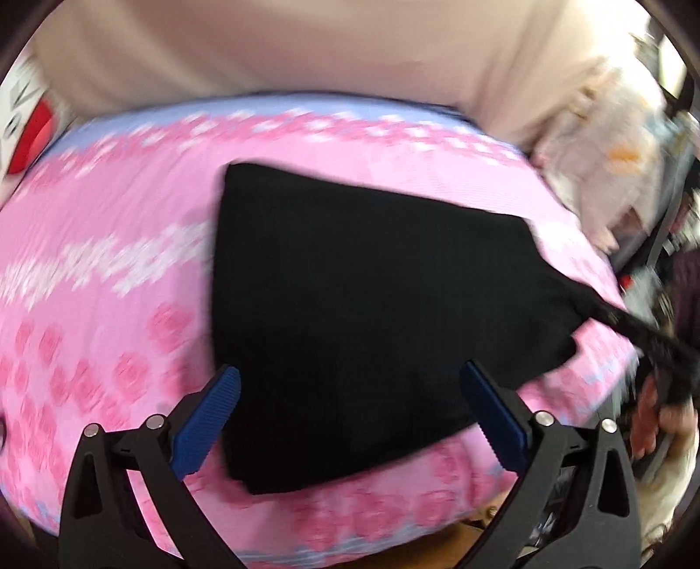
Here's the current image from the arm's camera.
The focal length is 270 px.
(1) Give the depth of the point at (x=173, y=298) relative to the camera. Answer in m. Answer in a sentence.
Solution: The point at (x=173, y=298) is at a depth of 0.180 m.
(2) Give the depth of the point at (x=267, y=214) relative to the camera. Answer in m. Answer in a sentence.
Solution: The point at (x=267, y=214) is at a depth of 0.189 m.
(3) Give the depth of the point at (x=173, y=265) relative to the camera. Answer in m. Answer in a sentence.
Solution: The point at (x=173, y=265) is at a depth of 0.196 m.
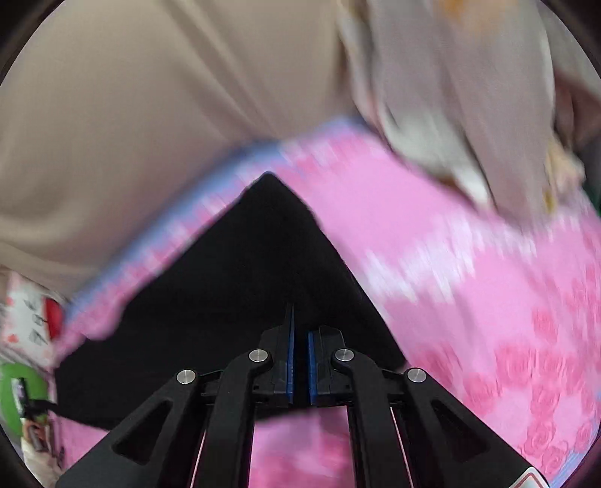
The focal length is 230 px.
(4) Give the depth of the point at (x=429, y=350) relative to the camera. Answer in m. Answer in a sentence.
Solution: The point at (x=429, y=350) is at a depth of 0.154 m.
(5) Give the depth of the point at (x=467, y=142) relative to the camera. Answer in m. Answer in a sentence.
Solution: The point at (x=467, y=142) is at a depth of 0.219 m.
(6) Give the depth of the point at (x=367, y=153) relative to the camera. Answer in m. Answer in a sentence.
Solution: The point at (x=367, y=153) is at a depth of 0.356 m.
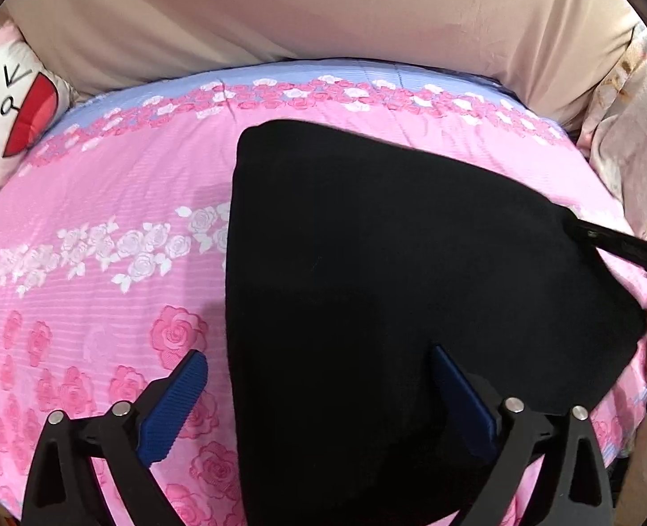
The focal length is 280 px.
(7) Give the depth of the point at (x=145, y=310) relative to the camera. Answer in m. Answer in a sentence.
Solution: The point at (x=145, y=310) is at a depth of 0.149 m.
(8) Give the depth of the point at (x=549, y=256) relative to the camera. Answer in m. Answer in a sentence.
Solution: The point at (x=549, y=256) is at a depth of 0.168 m.
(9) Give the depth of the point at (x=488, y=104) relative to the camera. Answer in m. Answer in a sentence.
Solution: The point at (x=488, y=104) is at a depth of 0.398 m.
